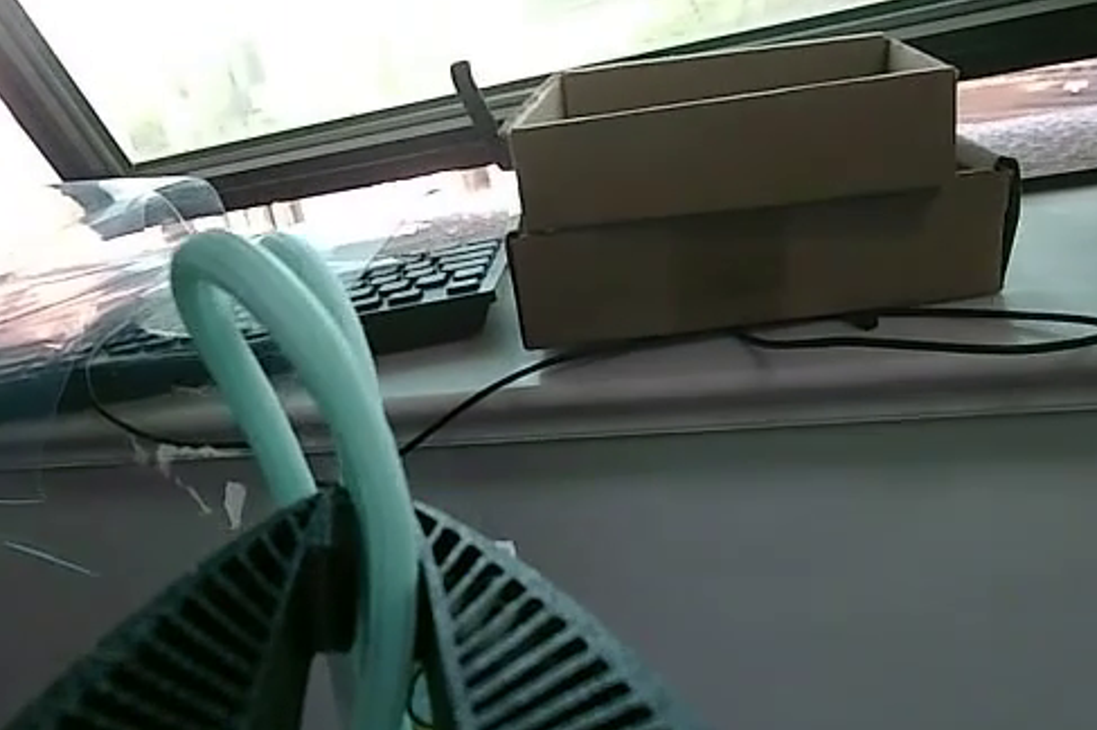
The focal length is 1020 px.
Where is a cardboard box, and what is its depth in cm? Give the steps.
Pixel: (836, 118)
Edges: (514, 156), (953, 105)
Apparent span = sqrt((953 - 514)^2 + (156 - 105)^2) = 442 px
Physical span ≈ 14.7 cm
Depth = focal length * physical span / apparent span = 1020 * 14.7 / 442 = 33.9 cm
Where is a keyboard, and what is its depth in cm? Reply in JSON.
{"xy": [422, 298], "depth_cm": 45.2}
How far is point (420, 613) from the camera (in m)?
0.118
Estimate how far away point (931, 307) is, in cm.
37.2
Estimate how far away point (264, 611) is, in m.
0.111
